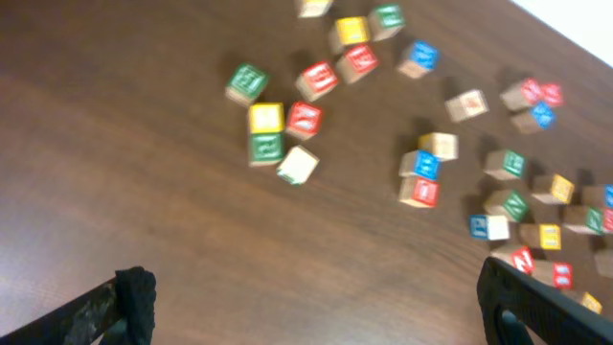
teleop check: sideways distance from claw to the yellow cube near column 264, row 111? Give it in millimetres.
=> 45 mm to the left
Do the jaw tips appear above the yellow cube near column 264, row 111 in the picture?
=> No
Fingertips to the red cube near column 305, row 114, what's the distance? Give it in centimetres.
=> Roughly 26.5 cm
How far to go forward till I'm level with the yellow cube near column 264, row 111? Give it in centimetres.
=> Roughly 25.5 cm
